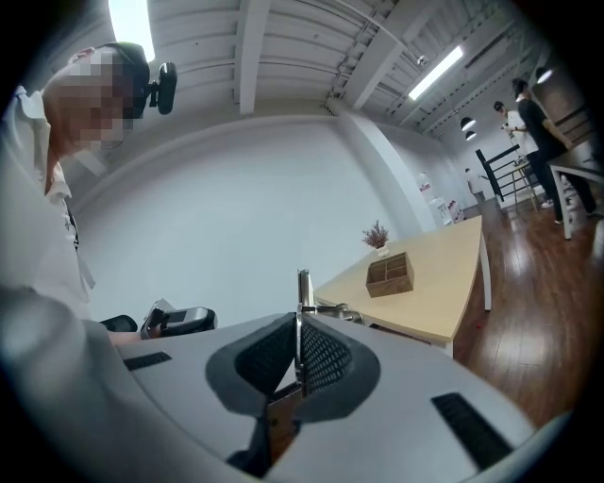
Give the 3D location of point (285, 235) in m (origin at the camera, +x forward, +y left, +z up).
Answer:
(1.174, 0.127, 0.065)

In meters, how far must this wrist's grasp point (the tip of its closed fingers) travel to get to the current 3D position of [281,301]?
1.040

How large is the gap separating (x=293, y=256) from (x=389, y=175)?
58.08 inches

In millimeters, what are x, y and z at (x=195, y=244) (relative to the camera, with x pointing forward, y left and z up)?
(966, 815, -12)

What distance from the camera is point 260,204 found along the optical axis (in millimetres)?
1167

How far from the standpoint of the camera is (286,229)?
118.6 centimetres

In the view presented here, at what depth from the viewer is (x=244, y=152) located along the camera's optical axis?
1226mm

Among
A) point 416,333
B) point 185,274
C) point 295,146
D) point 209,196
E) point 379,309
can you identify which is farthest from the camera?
point 295,146

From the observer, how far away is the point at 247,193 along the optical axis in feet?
3.785

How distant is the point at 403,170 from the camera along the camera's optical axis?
1.514 metres

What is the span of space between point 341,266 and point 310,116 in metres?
1.823

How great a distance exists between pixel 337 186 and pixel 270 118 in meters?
1.080

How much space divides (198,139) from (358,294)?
1.931 m

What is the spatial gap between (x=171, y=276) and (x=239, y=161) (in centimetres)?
116.2

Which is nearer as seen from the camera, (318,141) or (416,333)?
(416,333)

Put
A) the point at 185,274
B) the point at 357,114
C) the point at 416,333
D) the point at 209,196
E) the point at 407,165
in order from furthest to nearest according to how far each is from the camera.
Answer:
the point at 407,165, the point at 357,114, the point at 209,196, the point at 185,274, the point at 416,333

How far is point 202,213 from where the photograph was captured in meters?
1.020

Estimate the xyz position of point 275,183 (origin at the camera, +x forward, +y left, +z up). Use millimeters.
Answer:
(1243, 235, 549)

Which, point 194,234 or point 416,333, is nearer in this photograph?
point 416,333

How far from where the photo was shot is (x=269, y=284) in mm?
1060

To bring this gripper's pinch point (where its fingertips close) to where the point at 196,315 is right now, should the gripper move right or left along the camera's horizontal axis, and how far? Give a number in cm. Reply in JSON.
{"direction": "left", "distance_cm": 14.4}

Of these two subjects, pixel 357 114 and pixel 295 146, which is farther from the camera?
pixel 357 114

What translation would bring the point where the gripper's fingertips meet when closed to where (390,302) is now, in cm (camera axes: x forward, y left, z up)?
(36.4, -34.8, -17.3)

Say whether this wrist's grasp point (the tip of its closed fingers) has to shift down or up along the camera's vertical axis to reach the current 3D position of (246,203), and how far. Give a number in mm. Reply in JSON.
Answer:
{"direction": "up", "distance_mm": 390}

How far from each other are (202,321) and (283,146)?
166.2 cm

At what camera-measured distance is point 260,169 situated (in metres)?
1.234

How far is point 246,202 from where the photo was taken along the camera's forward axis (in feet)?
3.738
